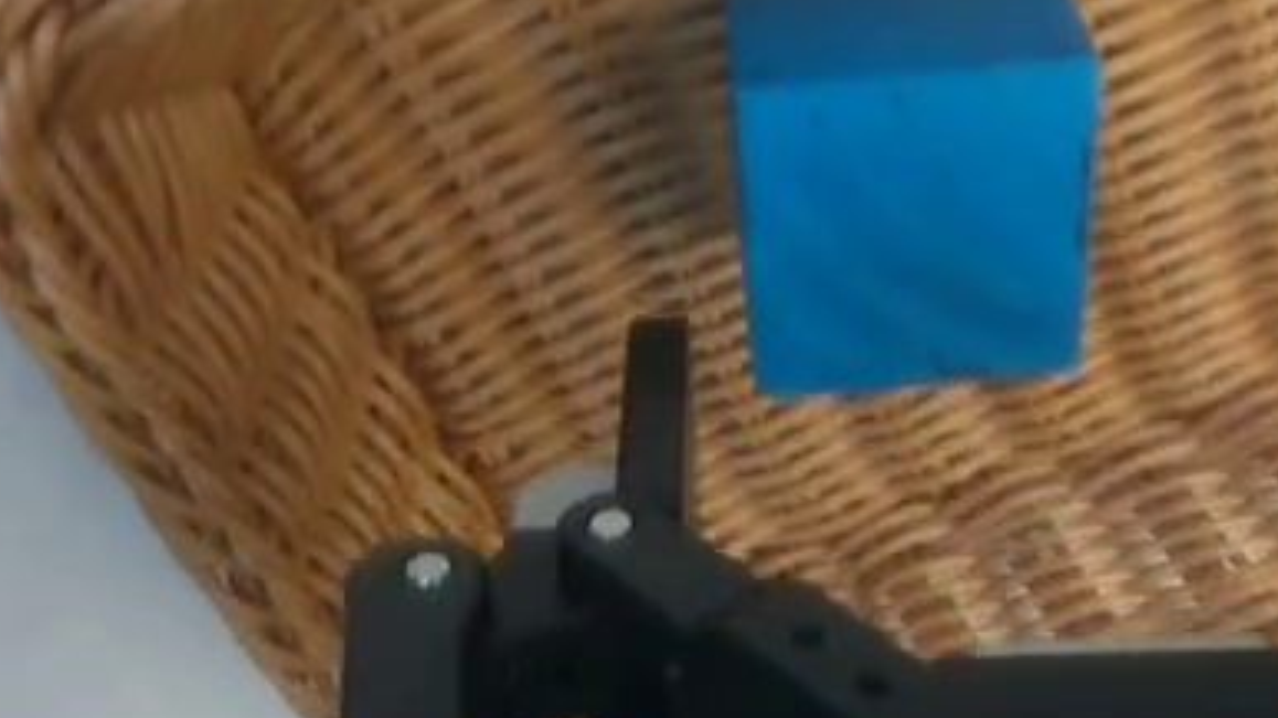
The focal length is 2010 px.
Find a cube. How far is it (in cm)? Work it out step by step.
Pixel: (915, 167)
Endpoints: (737, 179), (1097, 153)
Span in the image = √((1097 − 737)² + (179 − 153)²) = 361 px
True span ≈ 5.0 cm
Distance = focal length × true span ÷ span in the image = 2010 × 5.0 ÷ 361 = 27.8 cm
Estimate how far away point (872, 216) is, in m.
0.281
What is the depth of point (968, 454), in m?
0.377
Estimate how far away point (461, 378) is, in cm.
35.6
